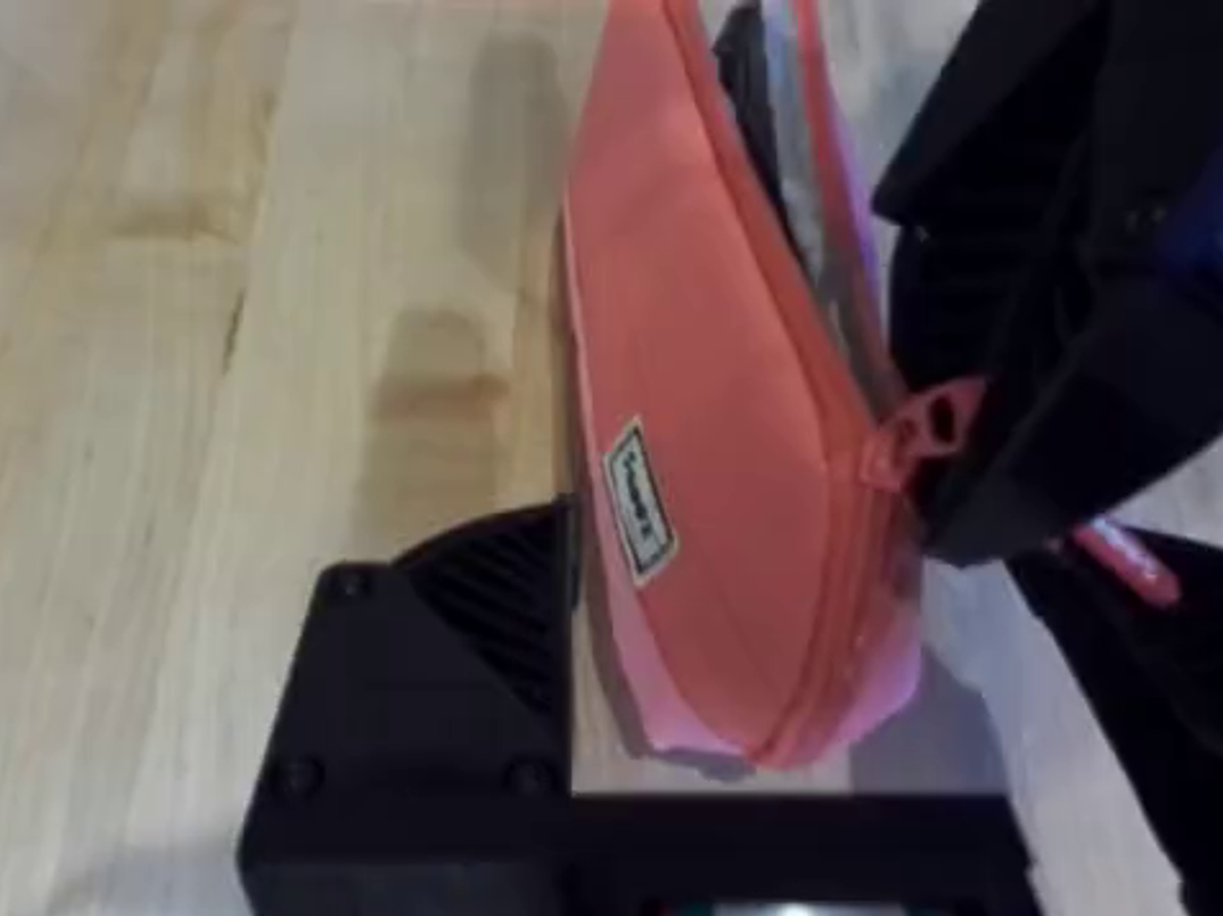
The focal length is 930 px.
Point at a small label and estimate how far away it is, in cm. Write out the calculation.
Location: (629, 475)
Endpoints: (617, 441), (659, 570)
Apparent size = √((659 - 617)² + (570 - 441)²) = 136 px
Physical size ≈ 3.7 cm
Distance from the camera = focal length × physical size / apparent size = 930 × 3.7 / 136 = 25.3 cm
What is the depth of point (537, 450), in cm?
29.8
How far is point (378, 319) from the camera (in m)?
0.312
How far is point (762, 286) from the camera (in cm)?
21.3
